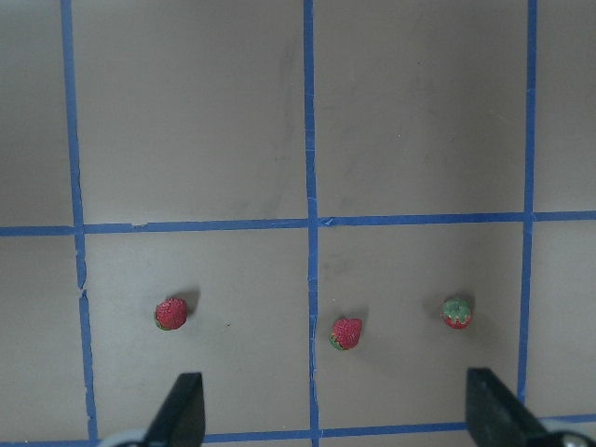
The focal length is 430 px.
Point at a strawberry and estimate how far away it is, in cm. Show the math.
Position in the image: (345, 337)
Edge pixels: (345, 318), (345, 349)
Size in pixels = 349 - 318 = 31 px
True size: about 3.1 cm
Depth = focal length * true size / size in pixels = 430 * 3.1 / 31 = 43.0 cm
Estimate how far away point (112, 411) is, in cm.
47.2
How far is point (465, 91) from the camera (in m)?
0.453
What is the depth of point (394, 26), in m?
0.442
